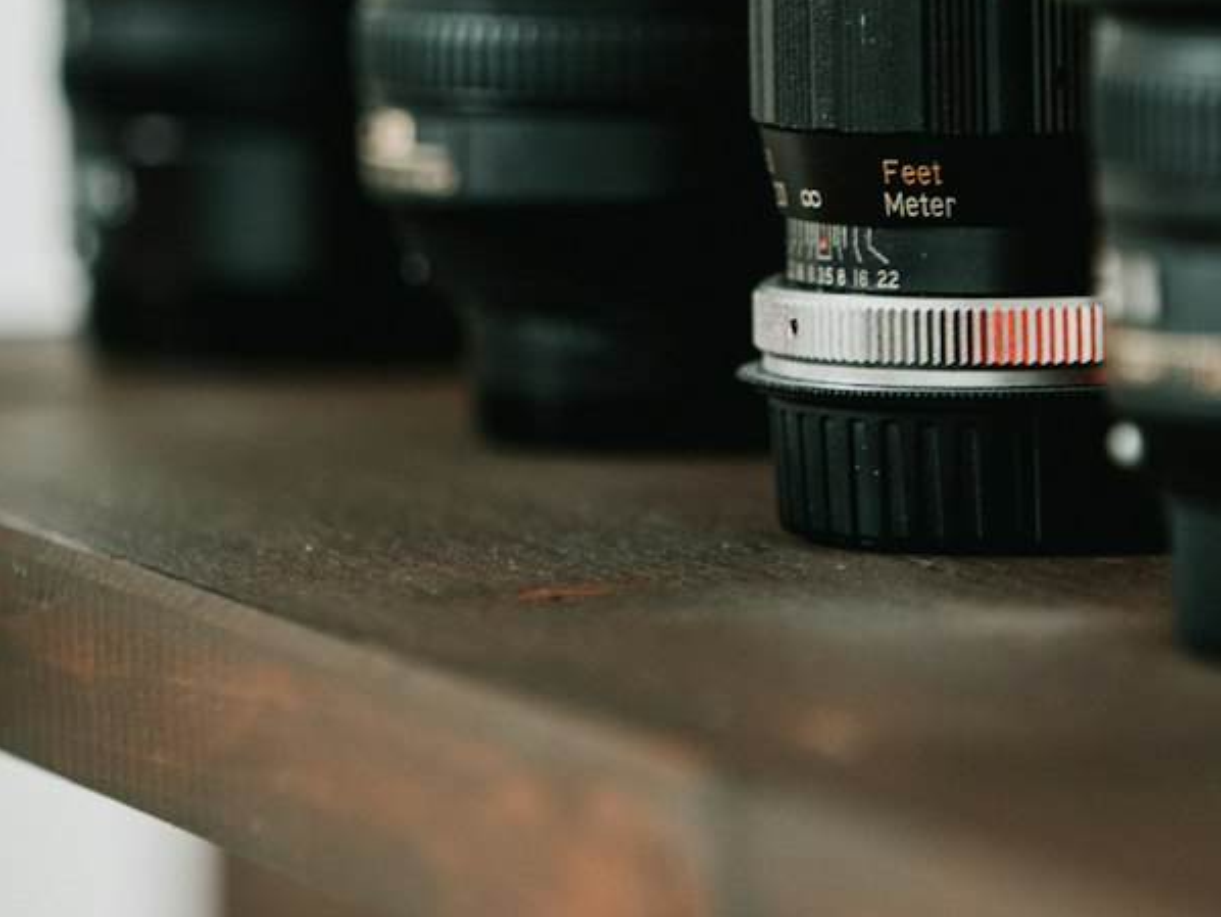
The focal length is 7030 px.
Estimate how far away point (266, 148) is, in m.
1.007
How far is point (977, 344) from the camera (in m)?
0.818
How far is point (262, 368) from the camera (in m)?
0.994
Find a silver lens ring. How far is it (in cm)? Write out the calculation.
Position in the image: (925, 340)
Edges: (752, 333), (1101, 344)
Size in pixels = sqrt((1101 - 752)^2 + (344 - 333)^2) = 349 px
Actual size: about 4.1 cm
Depth = focal length * actual size / size in pixels = 7030 * 4.1 / 349 = 82.6 cm
